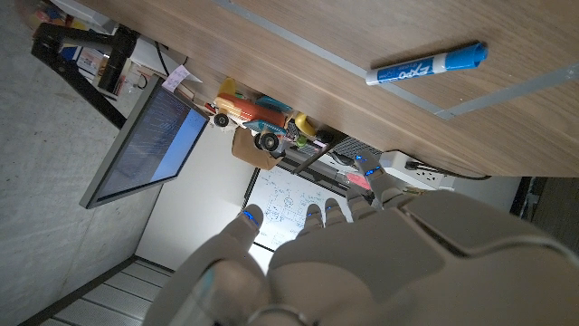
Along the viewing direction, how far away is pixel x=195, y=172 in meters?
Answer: 2.252
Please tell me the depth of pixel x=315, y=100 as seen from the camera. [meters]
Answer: 0.439
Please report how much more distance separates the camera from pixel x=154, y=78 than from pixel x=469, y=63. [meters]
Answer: 0.341
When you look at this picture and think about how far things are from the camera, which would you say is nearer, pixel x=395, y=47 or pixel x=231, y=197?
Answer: pixel x=395, y=47
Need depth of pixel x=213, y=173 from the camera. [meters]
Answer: 2.255
